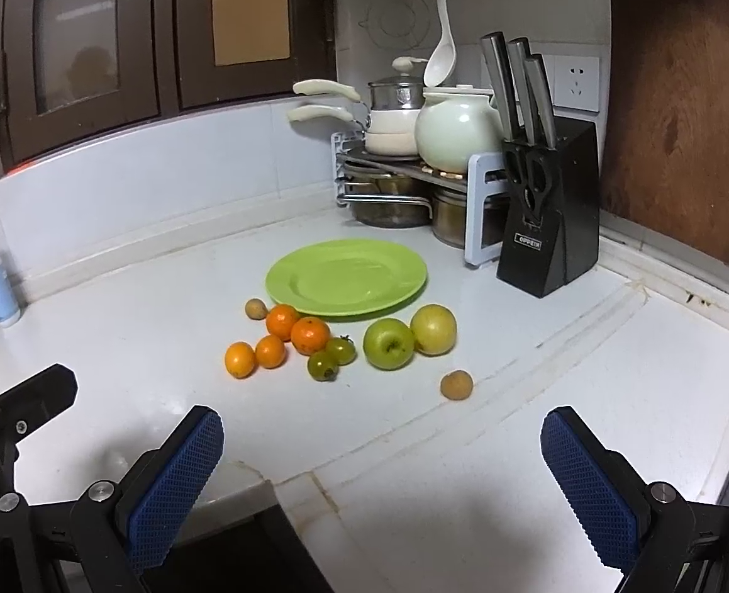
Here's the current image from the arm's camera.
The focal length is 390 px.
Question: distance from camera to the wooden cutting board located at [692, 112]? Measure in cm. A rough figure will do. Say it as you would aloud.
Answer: Thirty-two centimetres

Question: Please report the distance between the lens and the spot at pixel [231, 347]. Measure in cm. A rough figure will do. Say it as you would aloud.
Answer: Thirty-eight centimetres

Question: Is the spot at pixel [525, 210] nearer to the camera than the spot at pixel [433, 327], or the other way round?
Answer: The spot at pixel [433, 327]

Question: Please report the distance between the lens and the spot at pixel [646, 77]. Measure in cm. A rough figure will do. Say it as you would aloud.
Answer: Thirty-six centimetres

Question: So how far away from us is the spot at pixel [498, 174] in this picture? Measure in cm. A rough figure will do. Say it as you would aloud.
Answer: Fifty-one centimetres

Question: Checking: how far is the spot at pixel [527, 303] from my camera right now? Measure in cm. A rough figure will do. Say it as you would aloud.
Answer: Forty-seven centimetres

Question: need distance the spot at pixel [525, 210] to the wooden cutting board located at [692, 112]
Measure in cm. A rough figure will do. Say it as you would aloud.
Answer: Twenty-eight centimetres

